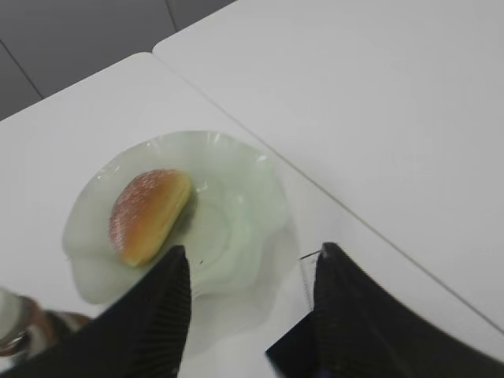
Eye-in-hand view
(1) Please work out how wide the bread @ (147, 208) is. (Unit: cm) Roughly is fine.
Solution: 6 cm
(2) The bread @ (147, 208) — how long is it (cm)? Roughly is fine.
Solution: 10 cm
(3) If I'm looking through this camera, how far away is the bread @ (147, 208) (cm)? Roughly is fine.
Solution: 37 cm
